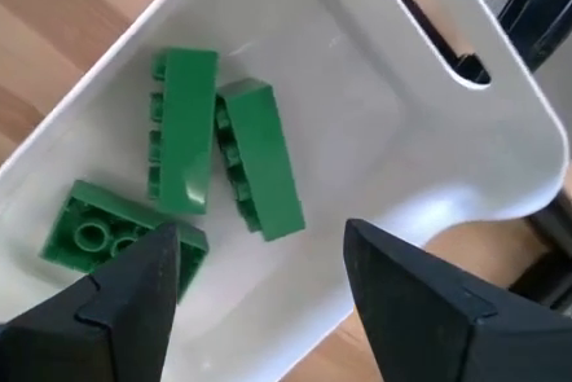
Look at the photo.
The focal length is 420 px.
**Question:** To push the green block at x=249, y=124 away from the small green studded plastic brick at x=102, y=222, which side of the green block at x=249, y=124 does my hand go on, right or left, from the camera's view?
**Answer:** left

**Question:** In a horizontally flipped print of this photo, which half, right or left, should you tell a friend to check for the small green studded plastic brick at x=102, y=222?
**Answer:** right

**Question:** If a horizontal line sweeps up the photo from its bottom edge, which would it touch first, the small green studded plastic brick at x=102, y=222 or the green block at x=249, y=124?
**Answer:** the small green studded plastic brick

